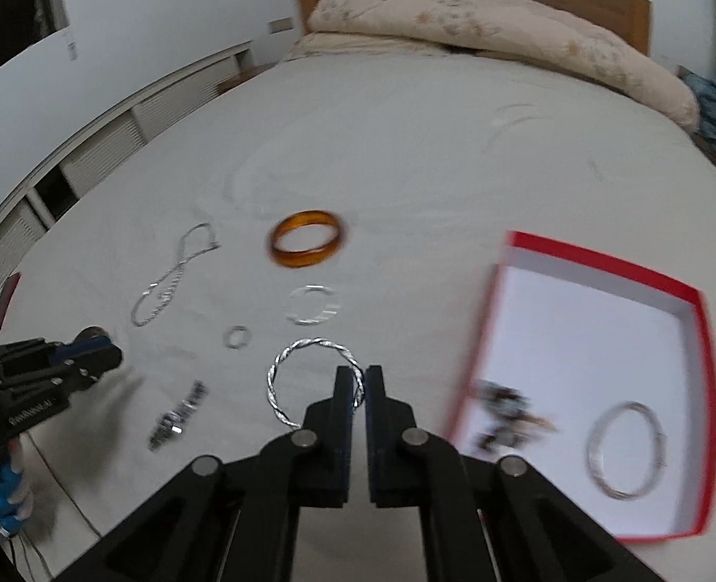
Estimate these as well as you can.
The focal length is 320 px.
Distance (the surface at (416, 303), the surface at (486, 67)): 949 millimeters.
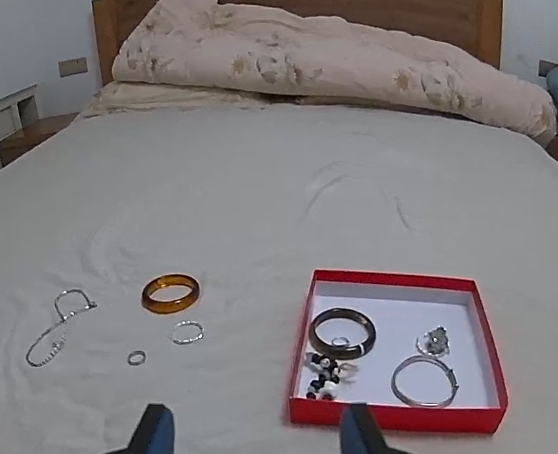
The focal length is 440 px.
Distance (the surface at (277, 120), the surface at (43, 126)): 1303 millimeters.
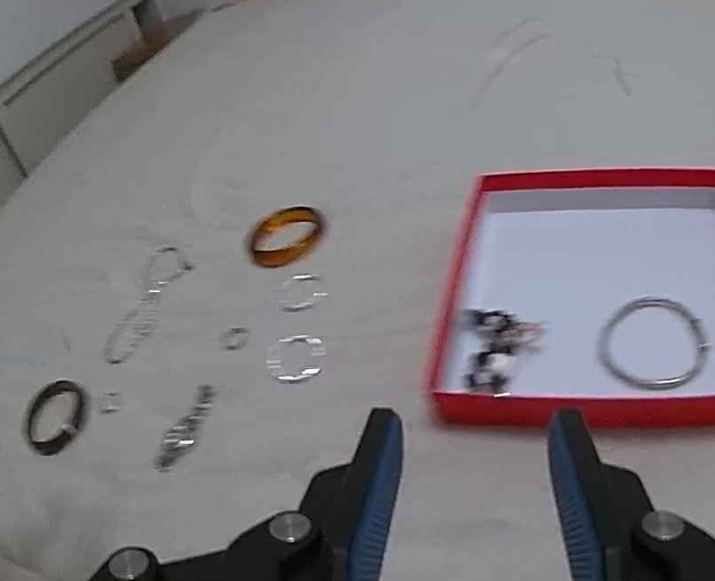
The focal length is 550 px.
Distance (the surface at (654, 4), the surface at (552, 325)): 722 millimeters.
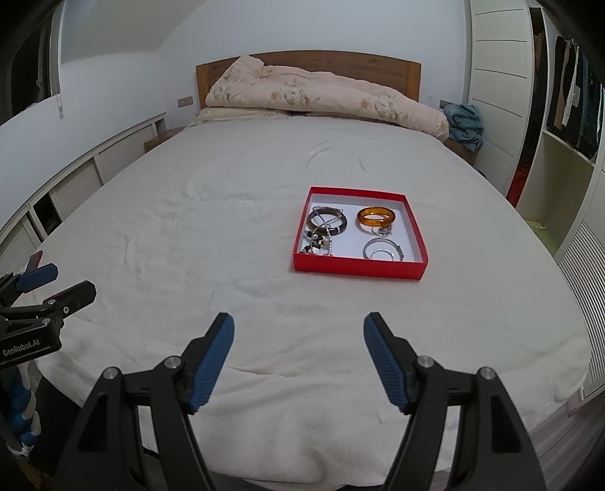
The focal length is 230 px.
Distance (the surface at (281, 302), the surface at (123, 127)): 1939 millimeters.
